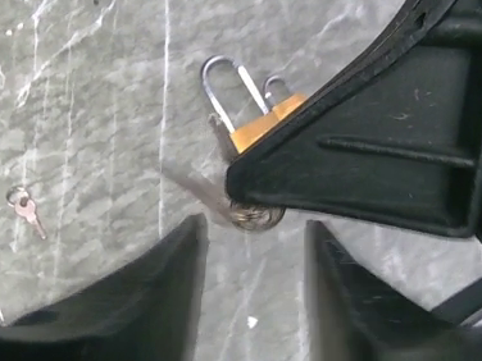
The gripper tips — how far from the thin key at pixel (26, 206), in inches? about 11.2in
